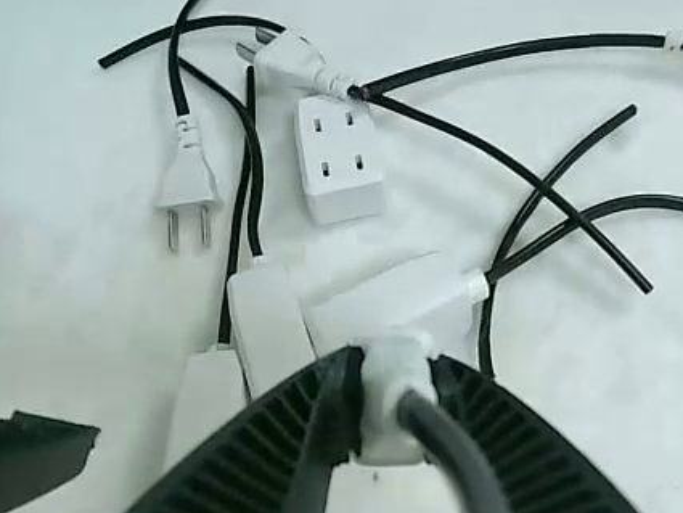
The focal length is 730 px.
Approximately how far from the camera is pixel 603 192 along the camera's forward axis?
0.847ft

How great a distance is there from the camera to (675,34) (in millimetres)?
268

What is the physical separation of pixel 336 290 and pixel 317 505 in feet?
0.489

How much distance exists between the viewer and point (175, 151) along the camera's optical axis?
1.051 feet

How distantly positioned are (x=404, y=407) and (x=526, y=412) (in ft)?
0.066

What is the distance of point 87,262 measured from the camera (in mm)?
296

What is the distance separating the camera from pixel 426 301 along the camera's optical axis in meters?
0.234

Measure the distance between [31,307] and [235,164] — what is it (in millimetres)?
95

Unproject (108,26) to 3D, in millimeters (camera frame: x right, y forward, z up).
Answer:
(-112, 365, 111)

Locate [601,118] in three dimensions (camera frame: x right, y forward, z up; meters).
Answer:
(0.100, 0.274, 0.053)

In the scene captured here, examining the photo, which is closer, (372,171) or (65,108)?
(372,171)

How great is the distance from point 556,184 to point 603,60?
6.4 cm

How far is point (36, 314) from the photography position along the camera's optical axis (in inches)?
11.28

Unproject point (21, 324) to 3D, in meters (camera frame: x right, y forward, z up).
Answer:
(-0.119, 0.285, -0.025)

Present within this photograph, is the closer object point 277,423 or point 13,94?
point 277,423

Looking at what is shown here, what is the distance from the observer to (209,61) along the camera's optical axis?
1.098 ft

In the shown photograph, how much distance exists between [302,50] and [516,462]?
23.9cm

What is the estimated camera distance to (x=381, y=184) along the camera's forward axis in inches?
10.36

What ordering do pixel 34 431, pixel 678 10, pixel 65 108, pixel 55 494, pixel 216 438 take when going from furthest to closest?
pixel 65 108, pixel 678 10, pixel 55 494, pixel 34 431, pixel 216 438

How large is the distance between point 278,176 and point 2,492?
17.7 centimetres

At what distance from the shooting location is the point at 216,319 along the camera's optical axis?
27.0 centimetres

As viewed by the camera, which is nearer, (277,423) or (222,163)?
(277,423)

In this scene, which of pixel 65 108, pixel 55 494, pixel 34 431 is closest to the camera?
pixel 34 431
